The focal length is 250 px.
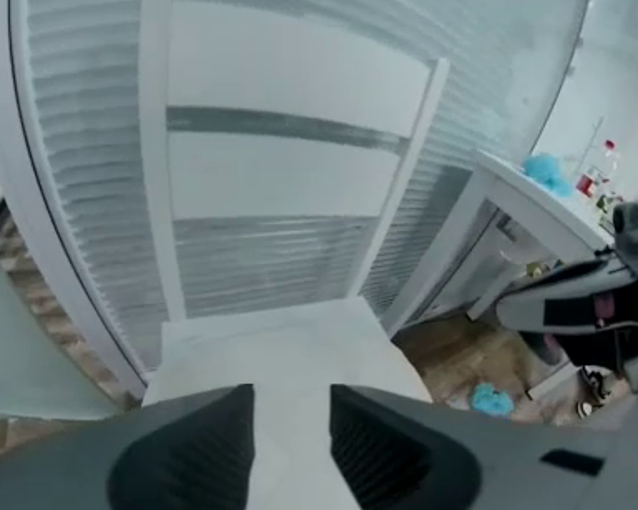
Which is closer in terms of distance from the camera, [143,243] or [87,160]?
[87,160]

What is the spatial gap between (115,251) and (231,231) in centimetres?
19.1

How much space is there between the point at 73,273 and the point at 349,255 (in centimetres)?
51.5

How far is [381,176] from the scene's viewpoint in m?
0.369

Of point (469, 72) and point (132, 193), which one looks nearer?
point (132, 193)

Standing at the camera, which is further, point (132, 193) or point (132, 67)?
point (132, 193)

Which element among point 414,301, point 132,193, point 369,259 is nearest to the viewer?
point 132,193

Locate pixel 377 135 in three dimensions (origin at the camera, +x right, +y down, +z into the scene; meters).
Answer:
(0.087, -0.172, 0.344)

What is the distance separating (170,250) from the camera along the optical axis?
301 mm

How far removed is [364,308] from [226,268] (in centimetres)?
28.7

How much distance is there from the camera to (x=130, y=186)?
0.274 metres

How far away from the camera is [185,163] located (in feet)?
0.814

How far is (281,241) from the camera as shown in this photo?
44.5 centimetres

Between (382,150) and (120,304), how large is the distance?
526 millimetres

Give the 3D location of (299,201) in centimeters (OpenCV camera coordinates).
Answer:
(-2.6, -7.3, 33.9)

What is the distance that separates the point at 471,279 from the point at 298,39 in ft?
3.600

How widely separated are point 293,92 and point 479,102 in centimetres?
42.7

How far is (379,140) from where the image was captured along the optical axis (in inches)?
13.68

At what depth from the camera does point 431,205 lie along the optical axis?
600 mm

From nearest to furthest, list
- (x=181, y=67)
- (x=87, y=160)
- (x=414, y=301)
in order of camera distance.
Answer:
1. (x=181, y=67)
2. (x=87, y=160)
3. (x=414, y=301)

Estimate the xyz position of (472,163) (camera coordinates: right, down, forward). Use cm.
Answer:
(38.5, -22.8, 56.7)

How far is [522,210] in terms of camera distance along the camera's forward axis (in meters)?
0.408

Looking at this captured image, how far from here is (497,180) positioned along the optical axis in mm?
440
